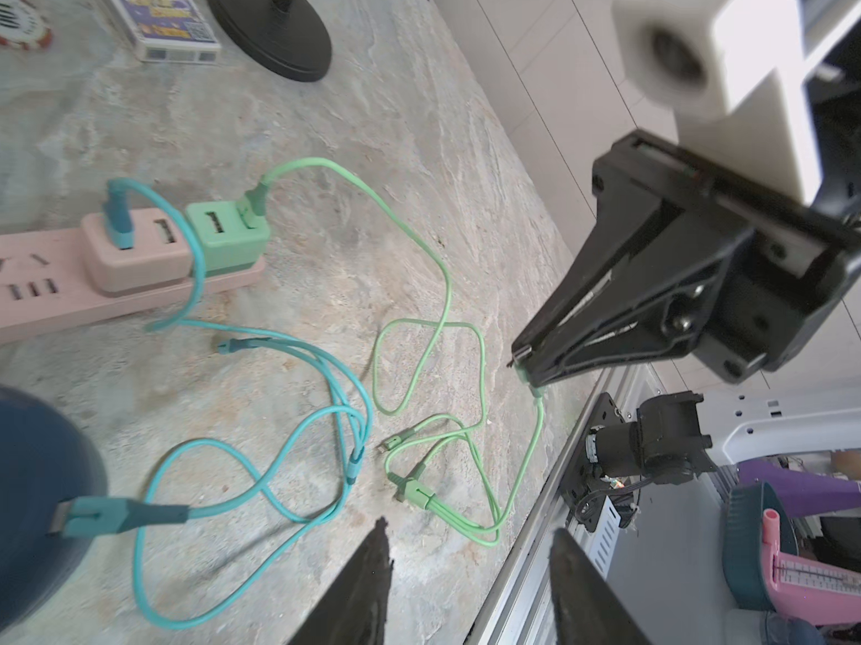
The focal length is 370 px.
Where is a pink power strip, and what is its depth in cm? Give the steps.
Pixel: (46, 298)
Opposite edges: (58, 230), (76, 325)
Size in the image = √((76 − 58)² + (325 − 230)²) = 97 px
Real size ≈ 4.8 cm
Distance = focal length × real size / size in the image = 370 × 4.8 / 97 = 18.3 cm
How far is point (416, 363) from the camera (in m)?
0.36
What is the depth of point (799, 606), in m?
0.59
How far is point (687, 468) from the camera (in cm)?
40.6
